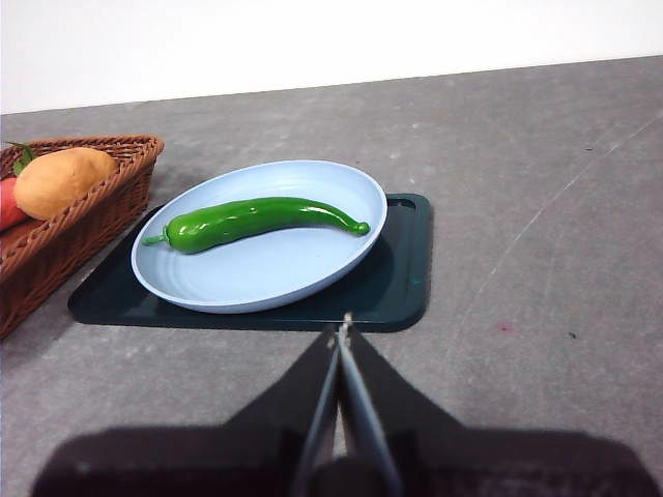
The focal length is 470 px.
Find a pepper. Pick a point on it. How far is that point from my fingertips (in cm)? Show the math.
Where the fingertips would meet: at (339, 337), depth ≈ 13.4 cm
Pepper: at (194, 232), depth ≈ 36.2 cm
Forward = object depth - fingertip depth = 36.2 - 13.4 = 22.8 cm
Right of the fingertips ≈ -11.3 cm
Down from the fingertips ≈ -3.7 cm
Distance = √(forward² + right² + down²) = √(22.8² + (-11.3)² + (-3.7)²) = 25.7 cm
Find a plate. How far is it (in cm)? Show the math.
Location: (270, 269)
Edges: (138, 278), (384, 196)
Size in pixels = √((384 - 138)² + (278 - 196)²) = 259 px
Physical size ≈ 18.7 cm
Depth = focal length · physical size / size in pixels = 470 · 18.7 / 259 = 33.9 cm
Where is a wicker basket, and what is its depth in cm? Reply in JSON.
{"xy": [42, 253], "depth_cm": 33.8}
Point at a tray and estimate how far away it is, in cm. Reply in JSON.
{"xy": [385, 290], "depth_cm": 31.7}
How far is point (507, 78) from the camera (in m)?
0.636
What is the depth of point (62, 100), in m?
0.821
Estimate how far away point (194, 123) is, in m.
0.666
